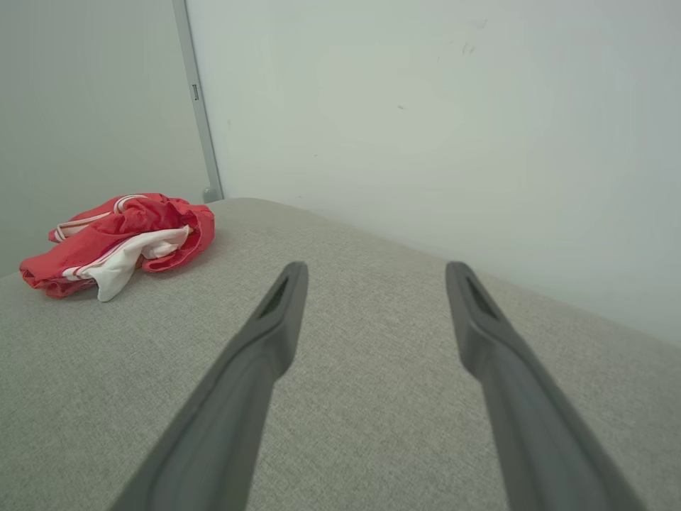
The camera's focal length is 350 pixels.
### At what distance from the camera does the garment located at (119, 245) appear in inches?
16.7 inches

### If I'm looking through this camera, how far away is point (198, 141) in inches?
38.7 inches

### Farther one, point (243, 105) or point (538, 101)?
Point (243, 105)

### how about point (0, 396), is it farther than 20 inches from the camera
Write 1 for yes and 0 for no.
0

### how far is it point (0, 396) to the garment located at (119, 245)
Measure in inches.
7.3 inches

